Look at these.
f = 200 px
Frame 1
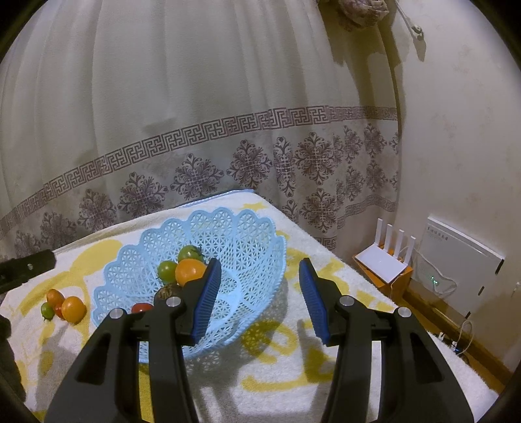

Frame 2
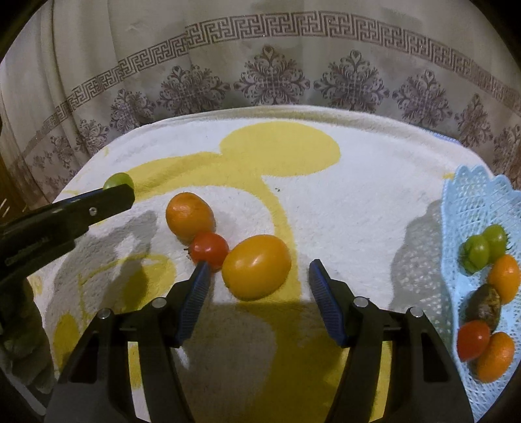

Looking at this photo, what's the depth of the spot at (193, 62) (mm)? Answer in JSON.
{"estimate_mm": 280}
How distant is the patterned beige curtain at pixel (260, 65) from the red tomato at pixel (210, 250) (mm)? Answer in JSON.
{"estimate_mm": 340}
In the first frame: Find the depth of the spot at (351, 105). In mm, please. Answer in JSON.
{"estimate_mm": 599}
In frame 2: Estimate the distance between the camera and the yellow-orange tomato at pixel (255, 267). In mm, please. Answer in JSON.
{"estimate_mm": 105}
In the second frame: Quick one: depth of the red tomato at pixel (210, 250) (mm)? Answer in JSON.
{"estimate_mm": 127}
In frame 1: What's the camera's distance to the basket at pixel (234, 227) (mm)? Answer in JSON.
{"estimate_mm": 257}
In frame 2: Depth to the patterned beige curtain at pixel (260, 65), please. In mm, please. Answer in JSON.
{"estimate_mm": 293}
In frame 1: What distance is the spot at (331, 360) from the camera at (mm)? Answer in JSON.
{"estimate_mm": 118}
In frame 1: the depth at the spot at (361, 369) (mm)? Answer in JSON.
{"estimate_mm": 39}
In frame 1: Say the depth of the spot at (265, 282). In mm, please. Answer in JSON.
{"estimate_mm": 181}
